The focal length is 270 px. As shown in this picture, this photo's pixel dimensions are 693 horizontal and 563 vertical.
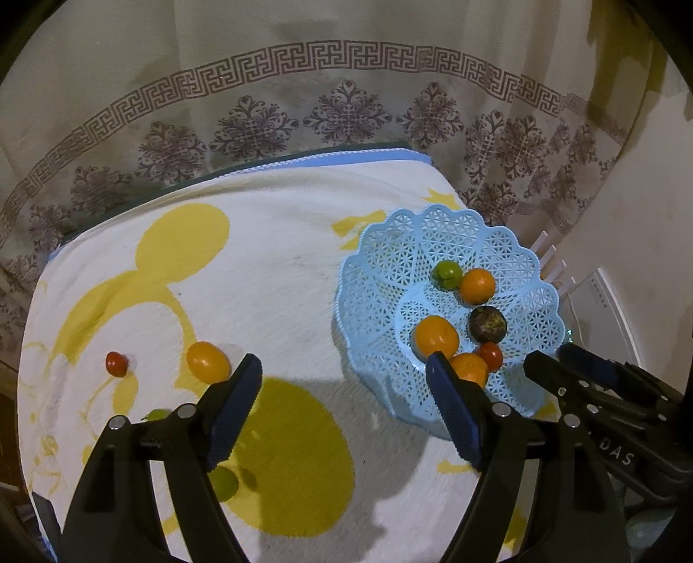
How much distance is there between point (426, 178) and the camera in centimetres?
34.9

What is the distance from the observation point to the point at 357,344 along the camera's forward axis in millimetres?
191

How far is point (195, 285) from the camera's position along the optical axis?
267 mm

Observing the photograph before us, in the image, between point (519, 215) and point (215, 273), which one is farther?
point (519, 215)

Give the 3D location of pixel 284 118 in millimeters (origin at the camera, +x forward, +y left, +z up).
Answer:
(354, 95, 266)

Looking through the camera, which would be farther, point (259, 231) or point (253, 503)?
point (259, 231)

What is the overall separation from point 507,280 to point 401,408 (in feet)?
0.590

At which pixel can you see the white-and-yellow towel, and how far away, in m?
[268,269], 0.276 m

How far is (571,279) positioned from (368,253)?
828 millimetres

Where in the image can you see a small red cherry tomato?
[116,362]

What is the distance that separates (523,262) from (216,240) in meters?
0.353

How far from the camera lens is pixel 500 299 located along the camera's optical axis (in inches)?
9.70

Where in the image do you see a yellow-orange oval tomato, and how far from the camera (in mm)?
(208, 361), 202 mm

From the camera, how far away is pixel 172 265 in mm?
280

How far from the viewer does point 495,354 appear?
20.3 centimetres

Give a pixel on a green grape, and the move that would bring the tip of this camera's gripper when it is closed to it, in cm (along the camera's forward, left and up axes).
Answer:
(223,482), offset (3.4, 10.3, -13.4)

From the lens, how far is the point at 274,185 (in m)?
0.337

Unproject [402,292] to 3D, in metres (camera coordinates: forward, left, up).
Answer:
(0.259, -0.058, -0.007)

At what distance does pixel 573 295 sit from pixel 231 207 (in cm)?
102.1

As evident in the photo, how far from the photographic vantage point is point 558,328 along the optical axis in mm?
187

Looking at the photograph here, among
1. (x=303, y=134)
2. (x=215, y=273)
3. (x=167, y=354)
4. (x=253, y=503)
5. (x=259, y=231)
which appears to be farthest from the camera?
(x=303, y=134)
